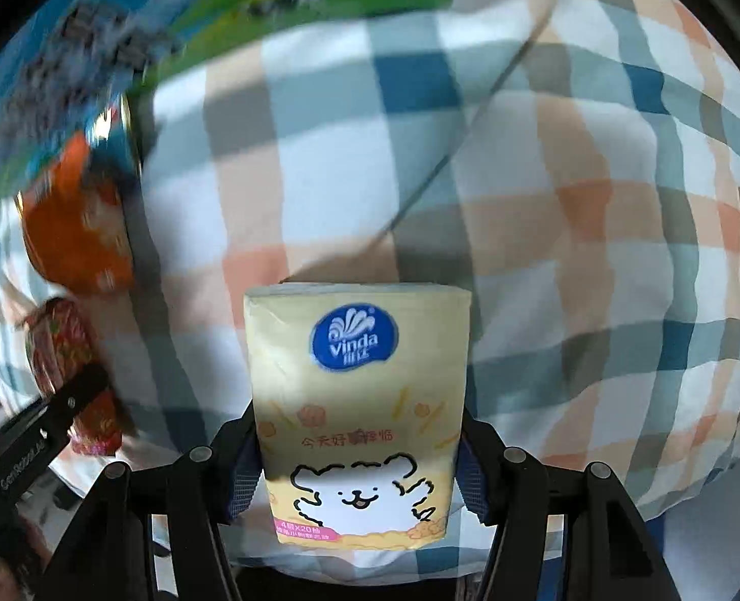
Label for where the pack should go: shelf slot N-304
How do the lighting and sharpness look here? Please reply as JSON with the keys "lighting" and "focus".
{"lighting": "dim and uneven, with shadows", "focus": "slightly soft overall, blurrier near the edges"}

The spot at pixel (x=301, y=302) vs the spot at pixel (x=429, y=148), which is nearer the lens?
the spot at pixel (x=301, y=302)

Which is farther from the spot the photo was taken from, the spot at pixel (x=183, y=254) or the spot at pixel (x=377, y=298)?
the spot at pixel (x=183, y=254)

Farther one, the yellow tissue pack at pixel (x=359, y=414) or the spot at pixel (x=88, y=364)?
the spot at pixel (x=88, y=364)

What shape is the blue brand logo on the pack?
Roughly oval

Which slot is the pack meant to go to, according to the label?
N-304

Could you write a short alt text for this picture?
A robot gripper holds a pale yellow Vinda tissue pack with a cartoon white animal on it, above a checked cloth with small colourful packets at the left.

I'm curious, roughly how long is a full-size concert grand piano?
A full-size concert grand piano is usually about 2.7 metres (9 feet) long.

